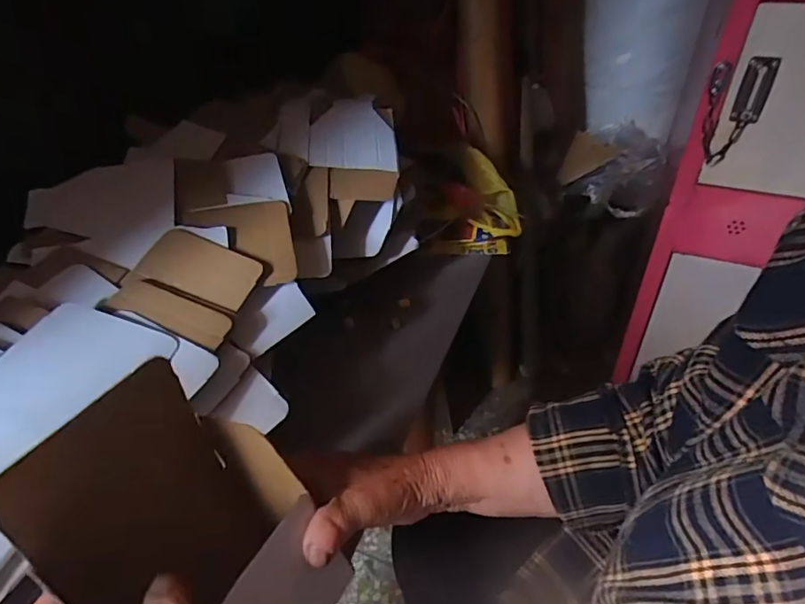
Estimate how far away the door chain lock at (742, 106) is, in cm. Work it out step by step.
Endpoints: (753, 56), (717, 164)
Real size ~ 16.8 cm
Apparent size = sqrt((753 - 717)**2 + (164 - 56)**2) = 114 px
Focal length ~ 510 px
Distance = focal length * real size / apparent size = 510 * 16.8 / 114 = 75.2 cm
